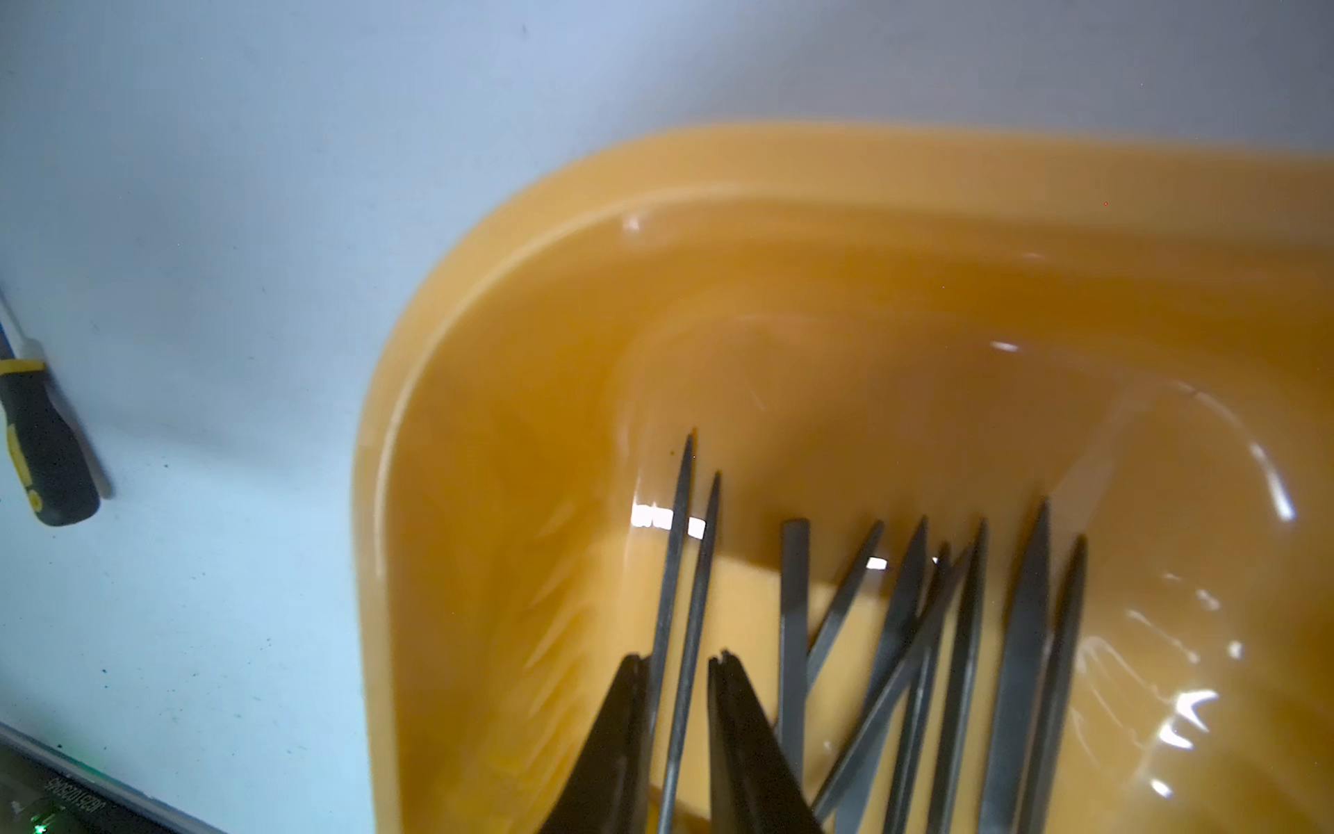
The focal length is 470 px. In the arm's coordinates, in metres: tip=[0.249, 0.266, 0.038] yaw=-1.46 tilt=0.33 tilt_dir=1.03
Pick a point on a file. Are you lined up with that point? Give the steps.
File: at (694, 629)
Spot straight below the gripper: (699, 594)
Gap right in the image ~ -0.001 m
Gap up in the image ~ -0.010 m
Image right, in the arm's axes = (cos(yaw), sin(yaw)) = (cos(-1.46), sin(-1.46)) = (0.111, -0.994)
Image up, in the arm's axes = (-sin(yaw), cos(yaw)) = (0.994, 0.111)
Move = gap right * image right + gap up * image up = -0.001 * (0.111, -0.994) + (-0.010) * (0.994, 0.111) = (-0.010, 0.000) m
Target = tip + move = (0.249, 0.266) + (-0.010, 0.000) = (0.239, 0.266) m
Distance to move = sqrt((-0.010)**2 + 0.000**2) = 0.010 m
Lined up (within 0.02 m)? 0.010 < 0.02, so yes
